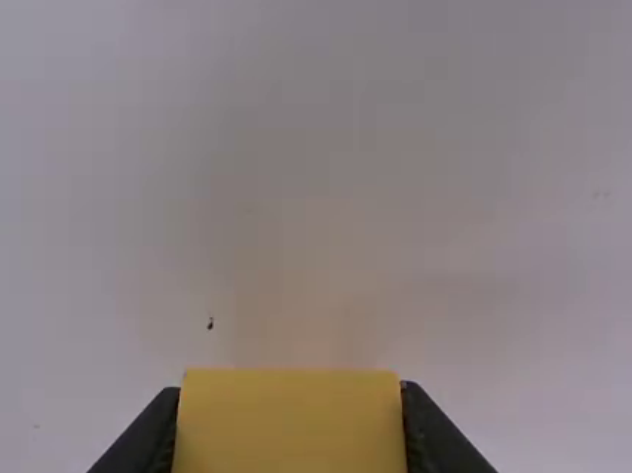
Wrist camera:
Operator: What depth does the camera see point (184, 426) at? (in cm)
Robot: 8.4
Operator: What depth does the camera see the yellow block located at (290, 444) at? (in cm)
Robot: 8.3
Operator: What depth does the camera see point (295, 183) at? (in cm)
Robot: 10.8
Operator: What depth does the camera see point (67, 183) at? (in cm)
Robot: 10.8
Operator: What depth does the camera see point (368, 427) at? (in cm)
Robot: 8.4
